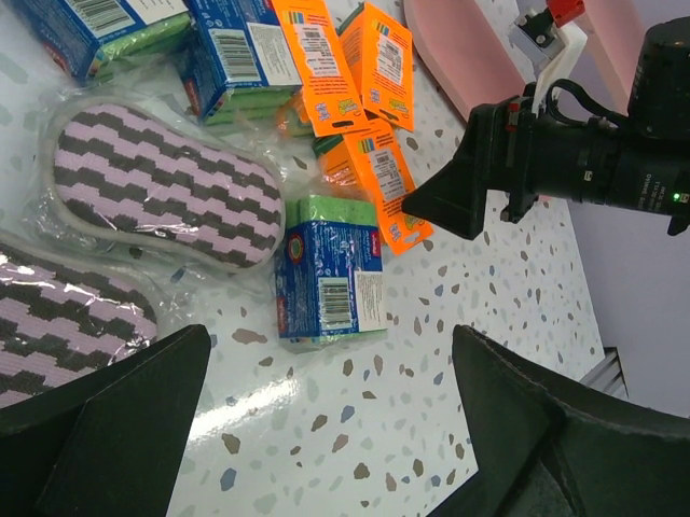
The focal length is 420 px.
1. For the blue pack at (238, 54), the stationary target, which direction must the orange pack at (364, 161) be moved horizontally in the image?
left
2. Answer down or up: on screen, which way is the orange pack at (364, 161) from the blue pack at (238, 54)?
down
